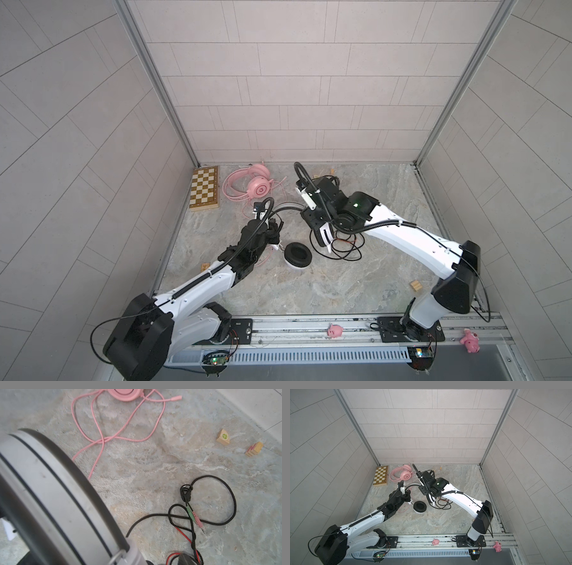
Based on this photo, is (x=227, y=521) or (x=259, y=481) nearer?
(x=227, y=521)

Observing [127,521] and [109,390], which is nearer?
[127,521]

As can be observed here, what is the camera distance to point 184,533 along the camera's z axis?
0.34 m

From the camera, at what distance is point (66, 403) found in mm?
360

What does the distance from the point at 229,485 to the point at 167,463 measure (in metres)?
0.17

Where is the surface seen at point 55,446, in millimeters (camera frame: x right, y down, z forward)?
(-40, -13, 67)

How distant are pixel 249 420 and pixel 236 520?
0.29 meters

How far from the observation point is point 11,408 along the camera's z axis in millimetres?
335

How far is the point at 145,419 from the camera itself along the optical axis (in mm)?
387

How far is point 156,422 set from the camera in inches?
15.35

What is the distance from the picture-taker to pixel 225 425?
425 millimetres

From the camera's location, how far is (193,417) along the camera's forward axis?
413 mm

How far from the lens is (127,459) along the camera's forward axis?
353mm

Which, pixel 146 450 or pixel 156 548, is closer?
pixel 156 548

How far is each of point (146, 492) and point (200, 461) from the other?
164 millimetres

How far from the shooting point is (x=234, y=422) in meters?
0.43

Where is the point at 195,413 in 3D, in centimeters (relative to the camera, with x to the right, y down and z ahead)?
(15.1, -16.5, 41.8)

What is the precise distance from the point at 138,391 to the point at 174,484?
0.740ft

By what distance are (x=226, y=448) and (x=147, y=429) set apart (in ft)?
0.72

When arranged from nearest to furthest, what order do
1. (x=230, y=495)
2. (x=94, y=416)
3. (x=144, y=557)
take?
(x=144, y=557) < (x=94, y=416) < (x=230, y=495)

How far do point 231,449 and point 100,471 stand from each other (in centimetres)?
35.4

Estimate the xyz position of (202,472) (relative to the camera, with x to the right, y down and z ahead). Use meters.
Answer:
(0.155, -0.010, 0.379)

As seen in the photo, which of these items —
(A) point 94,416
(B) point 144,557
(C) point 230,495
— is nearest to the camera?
(B) point 144,557
